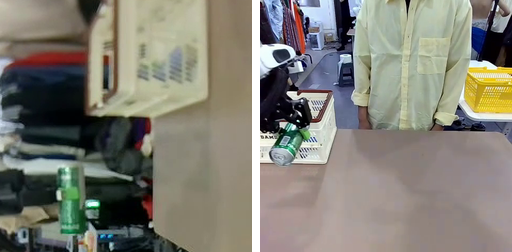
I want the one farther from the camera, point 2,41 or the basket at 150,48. Point 2,41 is further.
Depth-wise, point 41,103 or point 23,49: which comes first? Point 41,103 is nearer.
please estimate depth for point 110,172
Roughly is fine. Maybe 1.8 meters.
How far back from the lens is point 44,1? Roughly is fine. Point 44,1 sits about 2.2 meters away.
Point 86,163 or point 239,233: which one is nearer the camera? Should be point 239,233.
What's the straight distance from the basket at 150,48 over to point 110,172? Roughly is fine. roughly 1.1 meters
